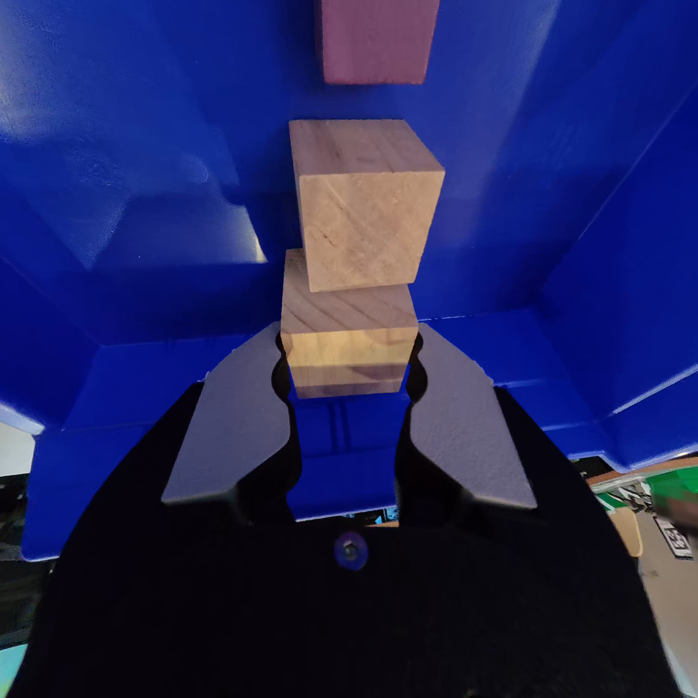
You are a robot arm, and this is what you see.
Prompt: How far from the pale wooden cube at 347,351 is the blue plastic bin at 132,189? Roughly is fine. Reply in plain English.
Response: ~97 millimetres

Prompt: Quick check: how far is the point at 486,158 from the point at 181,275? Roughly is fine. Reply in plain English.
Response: Just about 139 millimetres.

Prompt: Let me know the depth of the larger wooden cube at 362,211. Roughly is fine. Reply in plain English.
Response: I'd say 83 millimetres.

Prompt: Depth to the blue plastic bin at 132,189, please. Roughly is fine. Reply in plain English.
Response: It's roughly 105 millimetres from the lens.

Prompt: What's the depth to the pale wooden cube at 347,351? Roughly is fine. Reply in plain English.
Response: Its depth is about 114 millimetres.

